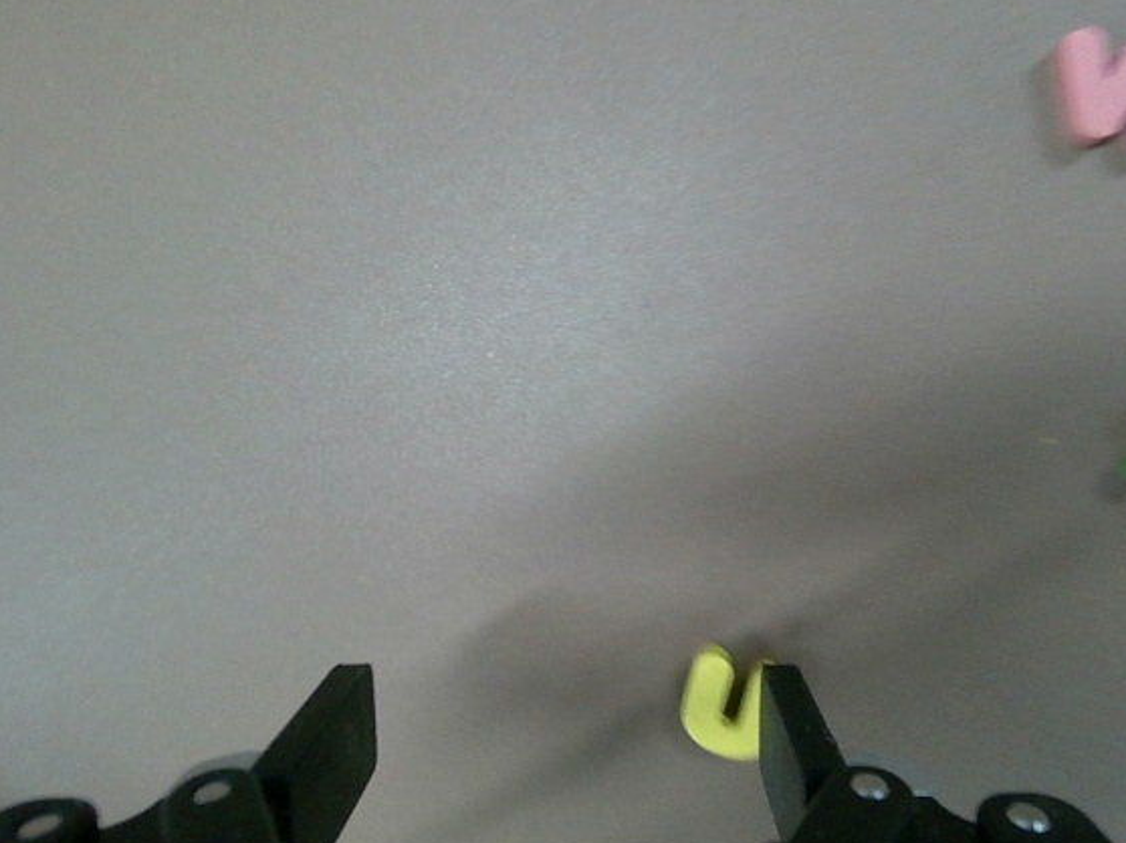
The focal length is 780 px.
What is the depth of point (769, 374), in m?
0.194
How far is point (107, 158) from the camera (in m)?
0.211
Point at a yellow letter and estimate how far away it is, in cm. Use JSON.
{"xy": [717, 702], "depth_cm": 19.3}
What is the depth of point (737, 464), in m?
0.196
